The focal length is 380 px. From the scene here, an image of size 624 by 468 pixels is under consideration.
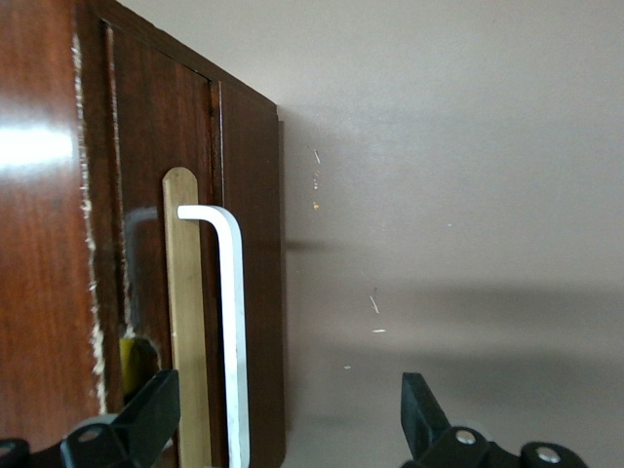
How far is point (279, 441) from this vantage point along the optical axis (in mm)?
351

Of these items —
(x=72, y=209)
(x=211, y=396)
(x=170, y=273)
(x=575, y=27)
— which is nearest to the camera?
(x=72, y=209)

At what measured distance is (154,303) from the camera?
18.6 cm

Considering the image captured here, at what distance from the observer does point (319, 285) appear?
35.1cm

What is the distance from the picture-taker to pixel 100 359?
0.160 m

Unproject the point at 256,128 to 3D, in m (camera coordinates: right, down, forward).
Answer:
(-0.044, -0.084, 0.289)

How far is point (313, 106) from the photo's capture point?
1.100ft

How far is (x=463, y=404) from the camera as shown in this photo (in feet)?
1.069

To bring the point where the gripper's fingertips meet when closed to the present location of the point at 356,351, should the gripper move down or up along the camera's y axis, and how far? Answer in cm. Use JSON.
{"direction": "down", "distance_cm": 4.2}

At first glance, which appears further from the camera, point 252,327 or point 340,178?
point 340,178

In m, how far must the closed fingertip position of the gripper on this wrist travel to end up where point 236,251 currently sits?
0.073

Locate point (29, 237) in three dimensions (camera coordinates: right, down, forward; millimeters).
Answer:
(-124, 0, 162)

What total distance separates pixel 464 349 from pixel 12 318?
12.24 inches

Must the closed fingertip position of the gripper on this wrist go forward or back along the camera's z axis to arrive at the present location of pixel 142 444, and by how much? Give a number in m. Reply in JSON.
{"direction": "back", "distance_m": 0.044}

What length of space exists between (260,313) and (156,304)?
0.410 feet

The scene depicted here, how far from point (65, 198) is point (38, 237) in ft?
0.077

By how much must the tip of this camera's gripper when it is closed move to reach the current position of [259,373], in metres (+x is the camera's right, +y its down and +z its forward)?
(-0.034, 0.047, 0.139)

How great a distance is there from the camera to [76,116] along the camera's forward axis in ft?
0.491

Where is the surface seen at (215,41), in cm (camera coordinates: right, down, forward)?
(-9.3, -18.5, 35.3)

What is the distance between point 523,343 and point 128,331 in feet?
0.963

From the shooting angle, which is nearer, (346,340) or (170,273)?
(170,273)

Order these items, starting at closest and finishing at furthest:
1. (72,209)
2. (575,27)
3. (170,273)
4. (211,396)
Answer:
(72,209), (170,273), (211,396), (575,27)

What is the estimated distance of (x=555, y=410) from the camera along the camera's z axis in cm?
30.6

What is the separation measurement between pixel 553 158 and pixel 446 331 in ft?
0.531

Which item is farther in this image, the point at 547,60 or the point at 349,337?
the point at 349,337

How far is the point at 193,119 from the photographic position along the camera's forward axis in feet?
0.706

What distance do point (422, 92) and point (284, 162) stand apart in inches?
5.23
